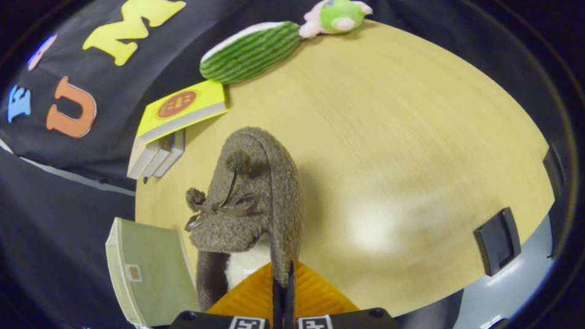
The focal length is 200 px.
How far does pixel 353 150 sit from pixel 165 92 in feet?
2.486

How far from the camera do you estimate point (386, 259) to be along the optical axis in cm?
19.4

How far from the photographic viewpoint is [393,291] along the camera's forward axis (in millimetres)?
172

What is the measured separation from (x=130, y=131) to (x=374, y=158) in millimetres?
960

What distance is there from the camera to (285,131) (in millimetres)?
348

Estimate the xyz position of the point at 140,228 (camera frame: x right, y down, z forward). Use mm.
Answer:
(-327, 145, 320)

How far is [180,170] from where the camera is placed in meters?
0.508

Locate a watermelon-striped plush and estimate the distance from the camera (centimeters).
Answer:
(250, 51), 39.8 centimeters

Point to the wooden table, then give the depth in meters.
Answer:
(403, 143), 0.234 meters

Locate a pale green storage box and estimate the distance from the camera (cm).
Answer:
[150,272], 25.9 cm

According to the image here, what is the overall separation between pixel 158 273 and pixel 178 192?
26.4 centimetres

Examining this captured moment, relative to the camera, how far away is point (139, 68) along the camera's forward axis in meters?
0.498

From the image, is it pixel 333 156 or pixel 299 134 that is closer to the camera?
pixel 333 156

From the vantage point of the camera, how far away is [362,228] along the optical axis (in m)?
0.224

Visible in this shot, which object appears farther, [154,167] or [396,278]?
[154,167]

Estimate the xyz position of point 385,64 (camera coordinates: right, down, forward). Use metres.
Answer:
(0.168, -0.215, 0.295)

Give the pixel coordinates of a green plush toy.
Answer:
(340, 15)

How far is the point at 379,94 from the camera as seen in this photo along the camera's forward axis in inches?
10.98

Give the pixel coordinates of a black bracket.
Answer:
[496,242]

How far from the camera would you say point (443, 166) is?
0.195 meters

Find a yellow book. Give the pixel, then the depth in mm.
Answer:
(183,108), 481 mm

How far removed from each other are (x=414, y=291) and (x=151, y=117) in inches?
29.25

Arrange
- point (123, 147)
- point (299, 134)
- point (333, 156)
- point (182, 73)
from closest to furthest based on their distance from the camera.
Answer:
1. point (333, 156)
2. point (299, 134)
3. point (182, 73)
4. point (123, 147)
